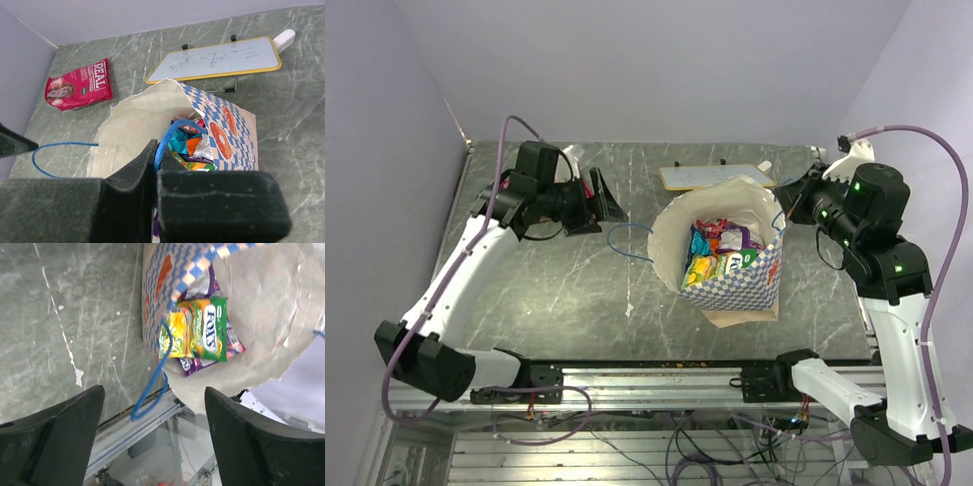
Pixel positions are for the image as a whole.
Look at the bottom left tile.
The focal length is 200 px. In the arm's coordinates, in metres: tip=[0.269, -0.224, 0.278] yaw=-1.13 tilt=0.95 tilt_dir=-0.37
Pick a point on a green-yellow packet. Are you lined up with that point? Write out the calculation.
Green-yellow packet: at (203, 329)
Going straight down, the gripper lands at: (51, 347)
Offset right in the picture ≈ 0.237 m
Offset up in the picture ≈ 0.022 m
Picture right, in the arm's axes = (cos(yaw), sin(yaw)) = (cos(-1.13), sin(-1.13)) = (0.427, -0.904)
Picture up, in the arm's axes = (-sin(yaw), cos(yaw)) = (0.904, 0.427)
Move = offset right * picture right + offset up * picture up = 0.237 * (0.427, -0.904) + 0.022 * (0.904, 0.427) = (0.121, -0.205) m
Target = tip + move = (0.269, -0.224) + (0.121, -0.205) = (0.390, -0.429) m
Length of the move = sqrt(0.121^2 + (-0.205)^2) = 0.238 m
Lined up (within 0.02 m)? 0.238 >= 0.02, so no
